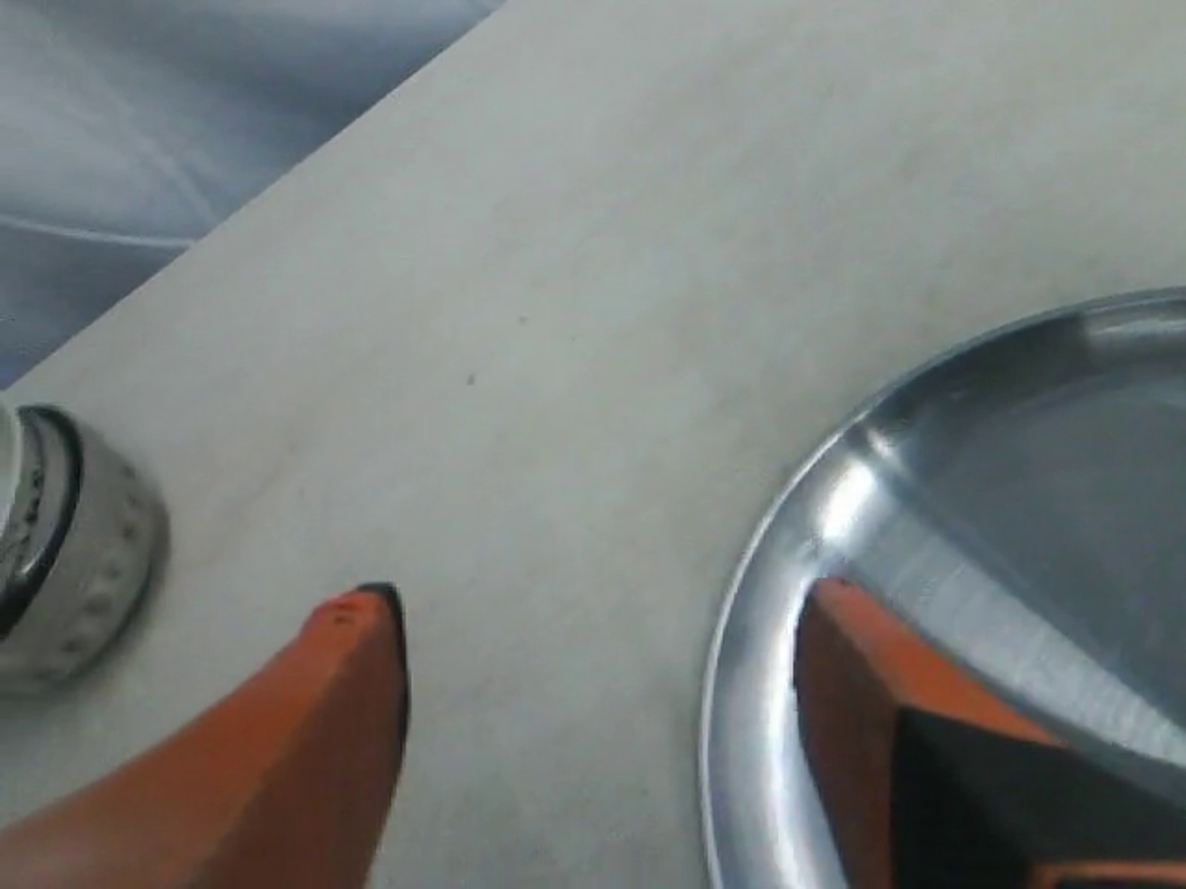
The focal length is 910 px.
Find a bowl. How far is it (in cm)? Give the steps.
Position in the image: (67, 547)
Endpoints: (83, 425), (83, 673)
Apparent span = 673 - 425 = 248 px
Real span ≈ 10.6 cm
Depth = focal length · real span / apparent span = 910 · 10.6 / 248 = 38.9 cm
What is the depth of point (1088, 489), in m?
0.26
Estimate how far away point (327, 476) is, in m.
0.41
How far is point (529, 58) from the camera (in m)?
0.49
